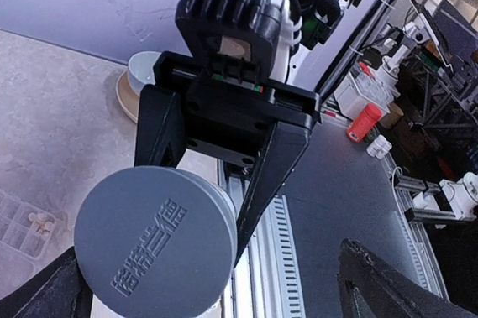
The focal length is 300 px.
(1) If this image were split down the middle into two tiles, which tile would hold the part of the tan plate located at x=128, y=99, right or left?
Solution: Left.
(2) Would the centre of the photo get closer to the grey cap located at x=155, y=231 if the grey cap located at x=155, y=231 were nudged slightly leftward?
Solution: No.
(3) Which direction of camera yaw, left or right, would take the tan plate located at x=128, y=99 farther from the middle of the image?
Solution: Right.
